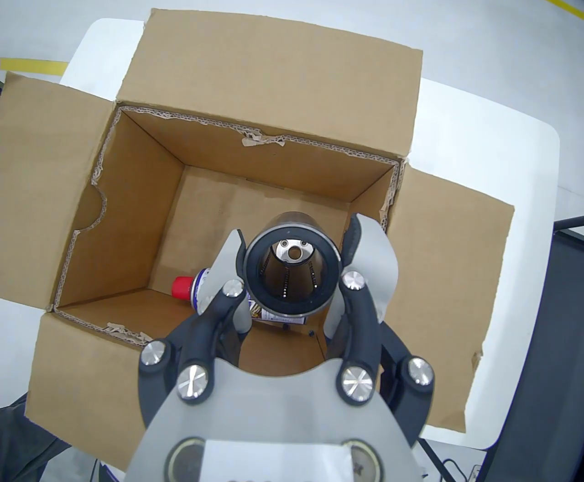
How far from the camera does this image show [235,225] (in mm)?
361

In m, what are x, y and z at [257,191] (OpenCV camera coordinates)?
(-0.052, -0.071, 0.365)

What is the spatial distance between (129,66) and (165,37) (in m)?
0.050

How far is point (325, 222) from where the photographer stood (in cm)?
35.5

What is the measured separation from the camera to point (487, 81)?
3.511 feet

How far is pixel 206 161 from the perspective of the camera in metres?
0.328

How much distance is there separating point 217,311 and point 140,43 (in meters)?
0.309

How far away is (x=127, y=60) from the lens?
40.2 centimetres

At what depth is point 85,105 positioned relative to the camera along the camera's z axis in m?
0.210

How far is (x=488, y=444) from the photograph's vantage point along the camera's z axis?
31.7 cm

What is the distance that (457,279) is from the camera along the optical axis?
0.650 feet

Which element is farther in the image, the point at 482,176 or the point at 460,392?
the point at 482,176

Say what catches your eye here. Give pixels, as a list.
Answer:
- hollow metal cylinder (292,269)

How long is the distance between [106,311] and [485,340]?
0.550 metres

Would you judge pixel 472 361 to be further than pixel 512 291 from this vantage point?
No

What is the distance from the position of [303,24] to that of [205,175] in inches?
9.92

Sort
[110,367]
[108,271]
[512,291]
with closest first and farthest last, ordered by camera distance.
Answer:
[110,367] → [108,271] → [512,291]

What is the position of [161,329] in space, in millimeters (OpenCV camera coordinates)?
(-138, 104, 232)
